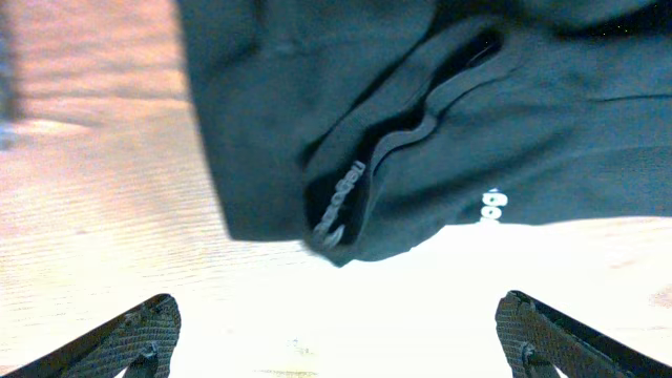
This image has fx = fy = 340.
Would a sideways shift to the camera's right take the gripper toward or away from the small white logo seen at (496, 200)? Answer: toward
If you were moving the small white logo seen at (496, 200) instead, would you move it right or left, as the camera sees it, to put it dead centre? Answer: left
